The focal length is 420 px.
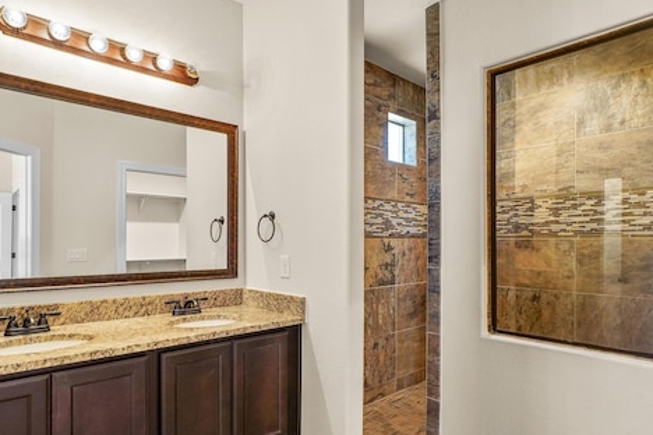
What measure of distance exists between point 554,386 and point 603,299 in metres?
0.51

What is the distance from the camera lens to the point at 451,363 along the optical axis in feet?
8.45

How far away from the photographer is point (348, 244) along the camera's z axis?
205 centimetres

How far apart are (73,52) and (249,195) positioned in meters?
1.14

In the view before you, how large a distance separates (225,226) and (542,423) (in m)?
2.06

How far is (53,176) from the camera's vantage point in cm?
201

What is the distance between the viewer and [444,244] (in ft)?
8.69

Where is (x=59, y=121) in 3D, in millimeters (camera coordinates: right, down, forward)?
(-1292, -457, 2048)

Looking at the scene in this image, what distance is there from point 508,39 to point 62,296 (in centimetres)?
268

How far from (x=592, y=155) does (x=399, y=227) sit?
182 centimetres

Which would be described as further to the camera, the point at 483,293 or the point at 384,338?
the point at 384,338

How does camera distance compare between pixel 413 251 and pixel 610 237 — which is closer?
pixel 610 237

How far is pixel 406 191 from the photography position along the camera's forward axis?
385 cm

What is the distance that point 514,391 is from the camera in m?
2.28

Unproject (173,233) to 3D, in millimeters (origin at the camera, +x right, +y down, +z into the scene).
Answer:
(-871, 95, 2384)

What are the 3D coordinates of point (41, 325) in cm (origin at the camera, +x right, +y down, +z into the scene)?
(-125, 48, 180)

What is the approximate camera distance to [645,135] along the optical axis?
6.43 feet

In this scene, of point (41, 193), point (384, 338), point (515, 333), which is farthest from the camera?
point (384, 338)

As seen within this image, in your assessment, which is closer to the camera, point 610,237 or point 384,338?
point 610,237

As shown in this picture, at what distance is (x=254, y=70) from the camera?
8.68 ft

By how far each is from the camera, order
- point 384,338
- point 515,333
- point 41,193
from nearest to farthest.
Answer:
point 41,193 < point 515,333 < point 384,338

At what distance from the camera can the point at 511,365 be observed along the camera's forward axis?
231 cm

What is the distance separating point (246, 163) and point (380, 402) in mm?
2261
